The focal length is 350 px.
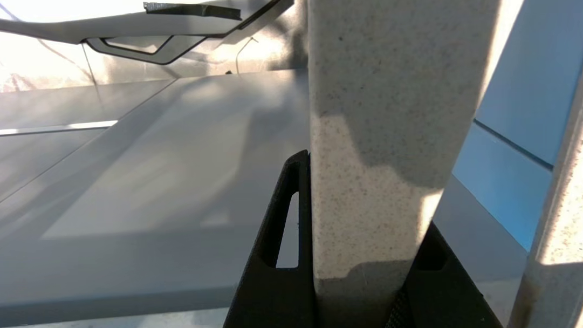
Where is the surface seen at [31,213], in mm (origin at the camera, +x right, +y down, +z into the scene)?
(-207, 40, 281)

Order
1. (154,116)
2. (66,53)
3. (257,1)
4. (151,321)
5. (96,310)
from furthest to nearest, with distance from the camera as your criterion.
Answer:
(66,53) > (257,1) > (154,116) > (96,310) > (151,321)

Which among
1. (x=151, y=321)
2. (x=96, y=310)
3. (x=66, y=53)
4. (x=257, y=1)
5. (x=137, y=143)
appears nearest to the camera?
(x=151, y=321)

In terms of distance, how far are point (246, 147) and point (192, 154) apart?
0.056 m

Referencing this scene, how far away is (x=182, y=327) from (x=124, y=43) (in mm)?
677

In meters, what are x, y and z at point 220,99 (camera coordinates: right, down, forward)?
(-0.117, -0.106, 0.583)

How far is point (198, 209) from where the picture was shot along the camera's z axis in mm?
266

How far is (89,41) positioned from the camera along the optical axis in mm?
674

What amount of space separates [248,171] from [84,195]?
140mm

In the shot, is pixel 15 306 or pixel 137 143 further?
pixel 137 143

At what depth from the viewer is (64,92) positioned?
2.510 feet

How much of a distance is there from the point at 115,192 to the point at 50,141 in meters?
0.220

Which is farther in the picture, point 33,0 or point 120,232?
point 33,0

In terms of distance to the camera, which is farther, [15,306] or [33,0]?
[33,0]

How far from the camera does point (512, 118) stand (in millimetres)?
227

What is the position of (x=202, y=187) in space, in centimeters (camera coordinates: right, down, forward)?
(-7.6, 2.0, 30.0)

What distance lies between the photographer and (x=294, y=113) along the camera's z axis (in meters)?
0.483

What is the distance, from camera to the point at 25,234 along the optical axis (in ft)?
0.834

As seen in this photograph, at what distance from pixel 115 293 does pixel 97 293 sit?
0.011 meters

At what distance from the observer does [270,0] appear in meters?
0.636

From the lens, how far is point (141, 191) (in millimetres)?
302

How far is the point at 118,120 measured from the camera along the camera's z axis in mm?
517

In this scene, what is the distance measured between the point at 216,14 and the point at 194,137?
1.010 feet
